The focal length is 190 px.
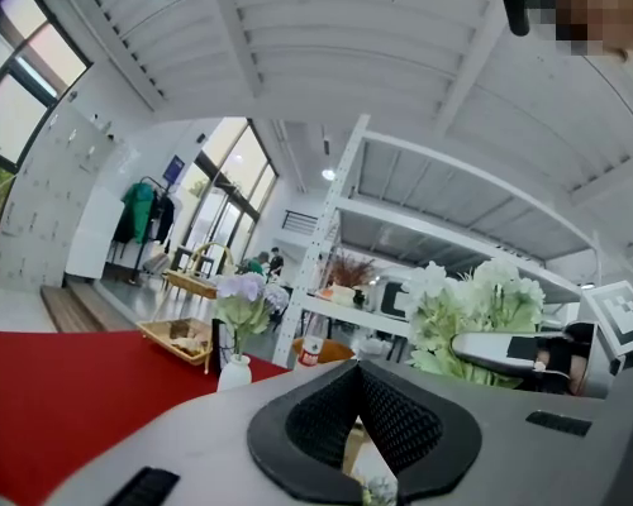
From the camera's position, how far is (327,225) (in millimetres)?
755

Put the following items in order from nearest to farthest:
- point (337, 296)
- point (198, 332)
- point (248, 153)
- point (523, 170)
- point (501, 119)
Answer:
1. point (198, 332)
2. point (337, 296)
3. point (501, 119)
4. point (523, 170)
5. point (248, 153)

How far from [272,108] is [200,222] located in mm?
3186

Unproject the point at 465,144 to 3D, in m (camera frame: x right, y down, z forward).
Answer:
(1.334, -1.064, 1.341)

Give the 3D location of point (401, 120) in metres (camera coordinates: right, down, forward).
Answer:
(0.745, -1.271, 1.502)

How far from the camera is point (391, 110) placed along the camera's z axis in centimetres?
149.0

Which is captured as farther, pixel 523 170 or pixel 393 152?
pixel 523 170

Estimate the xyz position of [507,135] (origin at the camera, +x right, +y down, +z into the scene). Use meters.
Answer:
(1.660, -1.143, 1.079)

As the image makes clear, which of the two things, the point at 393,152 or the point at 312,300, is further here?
the point at 393,152

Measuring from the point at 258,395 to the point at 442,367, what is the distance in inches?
6.62

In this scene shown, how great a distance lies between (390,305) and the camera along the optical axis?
76.8 cm

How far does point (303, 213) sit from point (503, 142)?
569.4 centimetres

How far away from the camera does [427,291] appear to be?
0.184 meters

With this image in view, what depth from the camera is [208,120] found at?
321.7 cm

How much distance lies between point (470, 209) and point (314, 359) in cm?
132.0

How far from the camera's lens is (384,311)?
2.518 ft

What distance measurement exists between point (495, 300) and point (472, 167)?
0.977 metres

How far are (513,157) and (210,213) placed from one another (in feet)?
17.610

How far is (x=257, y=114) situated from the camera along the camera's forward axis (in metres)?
1.922

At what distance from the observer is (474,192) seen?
0.876 metres

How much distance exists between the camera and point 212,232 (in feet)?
14.409

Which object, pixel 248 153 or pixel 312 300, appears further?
pixel 248 153

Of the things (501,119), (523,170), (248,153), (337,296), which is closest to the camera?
(337,296)
